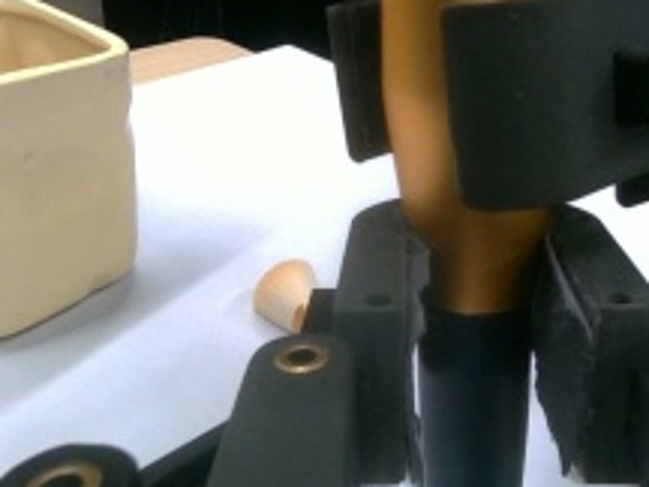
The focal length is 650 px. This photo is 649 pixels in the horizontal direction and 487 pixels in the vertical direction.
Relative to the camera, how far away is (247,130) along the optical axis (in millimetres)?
450

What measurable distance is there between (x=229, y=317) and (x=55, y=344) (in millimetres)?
69

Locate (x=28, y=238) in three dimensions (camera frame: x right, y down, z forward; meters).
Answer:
(-0.106, -0.002, 0.251)

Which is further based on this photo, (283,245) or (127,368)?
(283,245)

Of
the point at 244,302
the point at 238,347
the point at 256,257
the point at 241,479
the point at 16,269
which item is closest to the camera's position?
the point at 241,479

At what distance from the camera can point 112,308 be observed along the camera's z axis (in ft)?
0.97

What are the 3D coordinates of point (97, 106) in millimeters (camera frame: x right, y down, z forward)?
(-82, -50, 248)

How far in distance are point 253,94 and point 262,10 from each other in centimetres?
89.2

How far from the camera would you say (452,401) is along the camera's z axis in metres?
0.09

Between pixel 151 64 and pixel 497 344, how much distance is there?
0.54 metres

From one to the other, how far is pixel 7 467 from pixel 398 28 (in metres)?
0.22

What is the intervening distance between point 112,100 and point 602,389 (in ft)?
0.74

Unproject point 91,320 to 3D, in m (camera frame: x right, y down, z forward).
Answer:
(-0.096, 0.032, 0.289)

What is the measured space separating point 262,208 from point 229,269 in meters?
0.06

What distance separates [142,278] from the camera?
315 mm

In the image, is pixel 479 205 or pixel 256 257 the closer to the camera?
pixel 479 205

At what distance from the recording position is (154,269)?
0.32 metres

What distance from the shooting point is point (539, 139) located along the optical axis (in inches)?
2.76

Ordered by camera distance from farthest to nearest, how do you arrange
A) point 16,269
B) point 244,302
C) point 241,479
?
1. point 244,302
2. point 16,269
3. point 241,479

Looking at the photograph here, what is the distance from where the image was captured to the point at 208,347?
0.28 m

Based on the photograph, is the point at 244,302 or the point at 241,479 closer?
the point at 241,479

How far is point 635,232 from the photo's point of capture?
39.1 cm

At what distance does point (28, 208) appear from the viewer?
0.24 m
